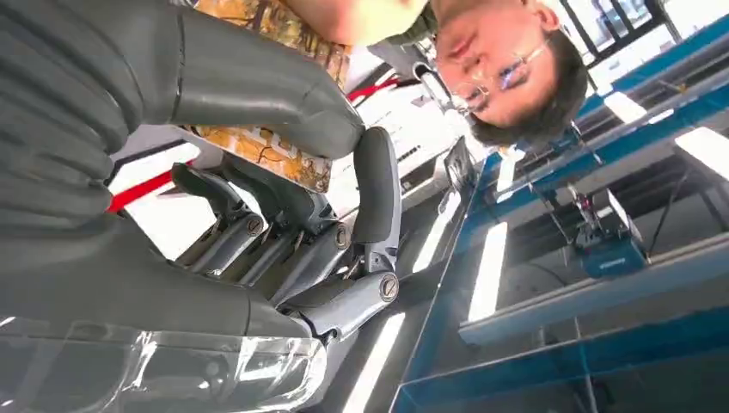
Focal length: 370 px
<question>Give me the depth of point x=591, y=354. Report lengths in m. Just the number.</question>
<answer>1.79</answer>
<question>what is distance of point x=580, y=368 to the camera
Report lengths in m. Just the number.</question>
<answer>1.83</answer>
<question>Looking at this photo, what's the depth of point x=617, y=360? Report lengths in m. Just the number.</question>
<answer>1.75</answer>
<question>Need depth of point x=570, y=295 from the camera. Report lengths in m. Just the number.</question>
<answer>2.03</answer>
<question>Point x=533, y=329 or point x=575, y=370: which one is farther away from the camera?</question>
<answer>point x=533, y=329</answer>
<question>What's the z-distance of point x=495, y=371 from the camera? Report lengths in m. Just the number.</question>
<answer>2.02</answer>
